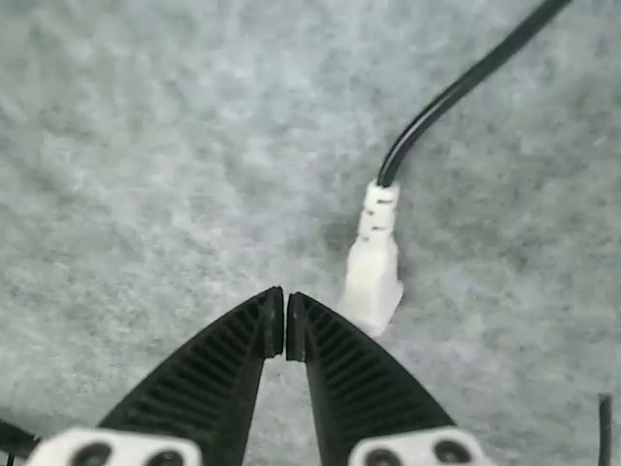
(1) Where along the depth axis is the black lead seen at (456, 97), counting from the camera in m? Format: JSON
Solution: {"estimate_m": 0.10}
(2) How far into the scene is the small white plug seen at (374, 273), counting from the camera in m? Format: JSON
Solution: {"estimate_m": 0.12}
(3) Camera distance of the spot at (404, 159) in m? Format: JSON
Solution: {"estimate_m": 0.11}
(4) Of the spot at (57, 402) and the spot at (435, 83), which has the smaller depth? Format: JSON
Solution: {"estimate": "spot at (435, 83)"}
